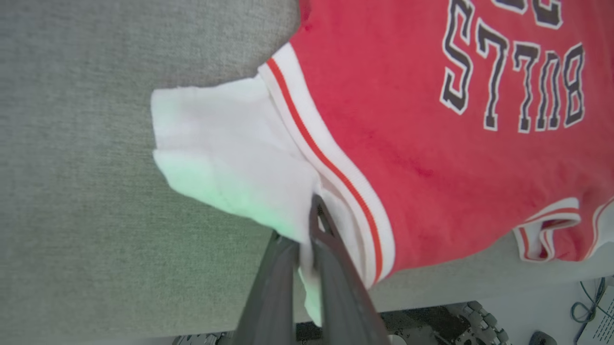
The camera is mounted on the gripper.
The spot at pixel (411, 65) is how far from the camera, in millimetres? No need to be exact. 131 mm
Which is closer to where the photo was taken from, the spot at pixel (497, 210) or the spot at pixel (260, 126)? the spot at pixel (260, 126)
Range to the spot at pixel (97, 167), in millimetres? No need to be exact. 101 mm
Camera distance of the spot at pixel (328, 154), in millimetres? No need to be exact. 121 mm
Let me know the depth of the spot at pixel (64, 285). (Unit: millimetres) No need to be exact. 108 mm
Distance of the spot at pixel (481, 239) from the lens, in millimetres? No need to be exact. 158 mm
